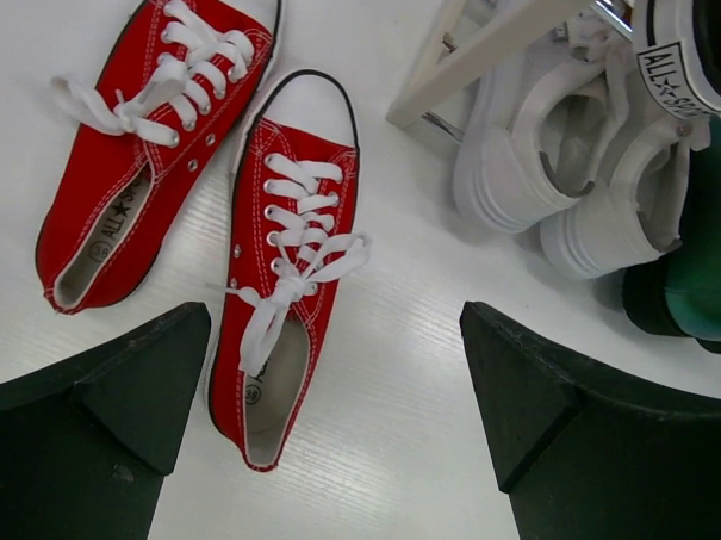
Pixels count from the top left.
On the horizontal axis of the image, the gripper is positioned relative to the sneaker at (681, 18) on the left.
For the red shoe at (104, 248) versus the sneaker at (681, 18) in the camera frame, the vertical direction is down.
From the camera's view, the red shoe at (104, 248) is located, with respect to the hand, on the left.
